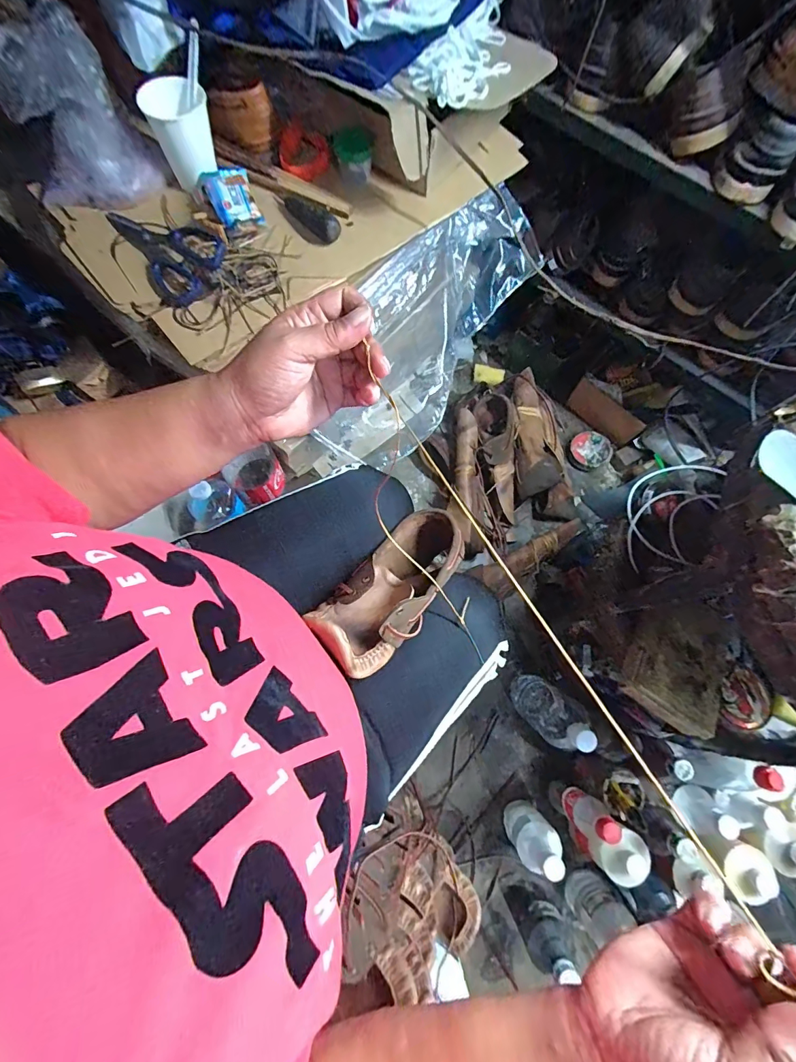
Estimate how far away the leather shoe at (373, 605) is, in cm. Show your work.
Opposite edges: (331, 654), (460, 529)
Actual size across the line of sight ~ 19.4 cm
Size in pixels = sqrt((460 - 331)**2 + (654 - 529)**2) = 180 px
Focal length ~ 420 px
Distance from the camera = focal length * actual size / size in pixels = 420 * 19.4 / 180 = 45.3 cm
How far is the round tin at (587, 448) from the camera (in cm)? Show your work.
Opposite edges: (567, 451), (613, 451)
Actual size across the line of sight ~ 10.3 cm
Size in pixels = 613 - 567 = 46 px
Distance from the camera = focal length * actual size / size in pixels = 420 * 10.3 / 46 = 94.0 cm
